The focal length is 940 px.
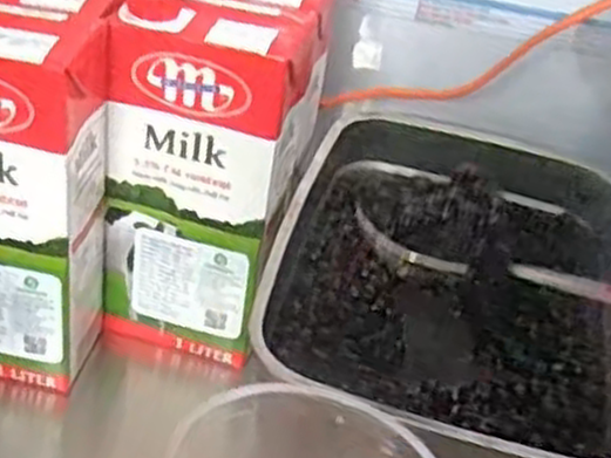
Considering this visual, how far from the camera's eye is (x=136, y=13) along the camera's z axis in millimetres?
439

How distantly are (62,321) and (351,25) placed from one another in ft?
0.957

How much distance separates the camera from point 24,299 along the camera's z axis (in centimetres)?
46.9

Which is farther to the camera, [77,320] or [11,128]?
[77,320]

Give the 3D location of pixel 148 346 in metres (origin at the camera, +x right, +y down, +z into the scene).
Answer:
(-0.094, 0.070, 0.550)

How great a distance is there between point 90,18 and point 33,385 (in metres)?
0.205

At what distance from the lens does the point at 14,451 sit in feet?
1.695

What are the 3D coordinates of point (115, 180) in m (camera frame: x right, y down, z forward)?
(-0.101, -0.026, 0.489)

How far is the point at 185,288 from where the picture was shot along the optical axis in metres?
0.516

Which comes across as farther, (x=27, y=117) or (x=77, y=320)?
(x=77, y=320)

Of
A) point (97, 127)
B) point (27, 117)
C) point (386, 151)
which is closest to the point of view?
point (27, 117)

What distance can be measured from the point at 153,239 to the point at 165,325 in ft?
0.192

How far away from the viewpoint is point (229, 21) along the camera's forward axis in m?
0.448

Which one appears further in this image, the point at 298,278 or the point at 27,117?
the point at 298,278

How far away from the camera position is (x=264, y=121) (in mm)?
451

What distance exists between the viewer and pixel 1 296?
47.2 centimetres

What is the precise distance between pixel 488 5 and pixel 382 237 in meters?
0.289

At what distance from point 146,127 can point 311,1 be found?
10.7 centimetres

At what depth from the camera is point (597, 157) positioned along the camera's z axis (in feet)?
2.117

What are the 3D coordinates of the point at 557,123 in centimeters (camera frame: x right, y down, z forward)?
(16.4, -7.0, 64.6)

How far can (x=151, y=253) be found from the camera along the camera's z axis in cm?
51.1

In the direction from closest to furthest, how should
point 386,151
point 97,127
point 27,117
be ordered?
point 27,117, point 97,127, point 386,151

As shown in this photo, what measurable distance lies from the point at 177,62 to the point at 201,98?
2.1cm
